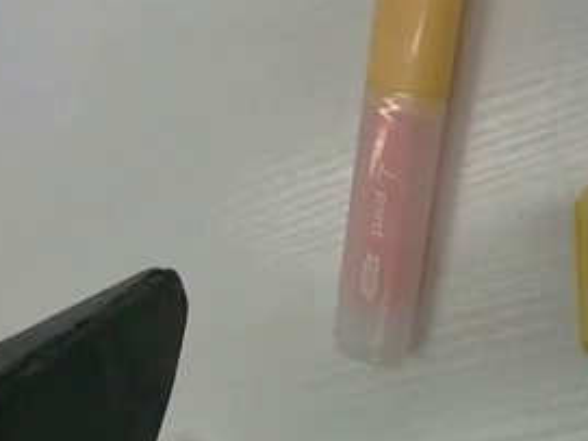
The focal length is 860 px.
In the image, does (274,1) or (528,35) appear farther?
(274,1)

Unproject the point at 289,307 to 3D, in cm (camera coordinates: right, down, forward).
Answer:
(0.0, 2.6, 27.1)

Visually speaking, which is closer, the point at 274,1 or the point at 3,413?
the point at 3,413

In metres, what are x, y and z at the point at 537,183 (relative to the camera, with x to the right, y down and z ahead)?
(0.065, -0.010, 0.222)

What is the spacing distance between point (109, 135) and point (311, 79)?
0.082 m

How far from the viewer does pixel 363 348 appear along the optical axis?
0.807 ft

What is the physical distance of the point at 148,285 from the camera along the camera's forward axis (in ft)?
0.464

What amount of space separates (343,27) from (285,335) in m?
0.096

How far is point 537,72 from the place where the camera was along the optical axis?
0.218m

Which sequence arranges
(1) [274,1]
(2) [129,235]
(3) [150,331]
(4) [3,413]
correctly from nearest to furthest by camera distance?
(4) [3,413] → (3) [150,331] → (1) [274,1] → (2) [129,235]

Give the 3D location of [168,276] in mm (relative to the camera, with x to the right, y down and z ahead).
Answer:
(-20, 9, 150)

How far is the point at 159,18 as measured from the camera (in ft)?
0.935

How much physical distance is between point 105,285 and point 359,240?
0.365ft

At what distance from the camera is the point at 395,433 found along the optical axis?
0.256 meters

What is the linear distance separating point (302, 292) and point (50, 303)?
0.349ft

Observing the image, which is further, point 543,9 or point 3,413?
point 543,9

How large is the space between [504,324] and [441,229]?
0.032 metres

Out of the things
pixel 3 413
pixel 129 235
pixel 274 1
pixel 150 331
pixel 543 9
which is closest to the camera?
pixel 3 413

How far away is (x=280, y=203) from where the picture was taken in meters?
0.268

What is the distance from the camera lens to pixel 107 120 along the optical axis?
0.303 meters

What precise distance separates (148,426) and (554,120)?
0.132m

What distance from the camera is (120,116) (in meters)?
0.299

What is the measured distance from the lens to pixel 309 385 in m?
0.271
